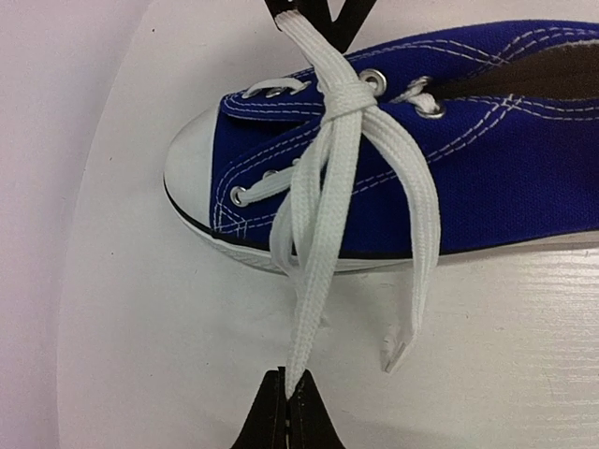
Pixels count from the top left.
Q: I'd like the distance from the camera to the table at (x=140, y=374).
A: Roughly 21.0 cm.
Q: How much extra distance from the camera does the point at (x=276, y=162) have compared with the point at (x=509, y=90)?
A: Roughly 4.3 cm farther from the camera.
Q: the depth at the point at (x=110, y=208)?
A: About 29.3 cm from the camera.
